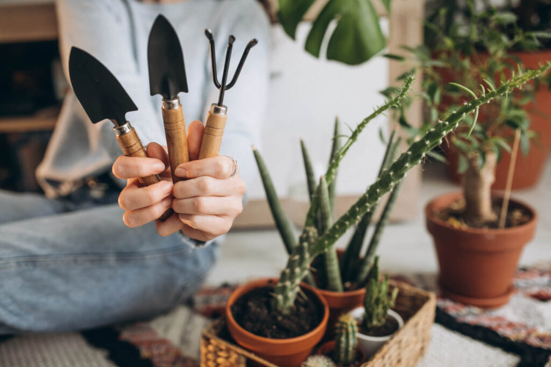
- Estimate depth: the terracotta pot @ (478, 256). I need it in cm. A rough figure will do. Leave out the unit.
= 89
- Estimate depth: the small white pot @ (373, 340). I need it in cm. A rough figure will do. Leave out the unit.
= 69
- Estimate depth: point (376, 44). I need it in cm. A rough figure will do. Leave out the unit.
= 72
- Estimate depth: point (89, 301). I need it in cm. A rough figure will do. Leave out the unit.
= 83
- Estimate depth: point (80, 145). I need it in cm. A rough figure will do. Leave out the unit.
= 112
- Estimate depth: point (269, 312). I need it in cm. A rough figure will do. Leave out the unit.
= 68
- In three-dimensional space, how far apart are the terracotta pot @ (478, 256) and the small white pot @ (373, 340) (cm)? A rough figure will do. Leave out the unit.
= 31
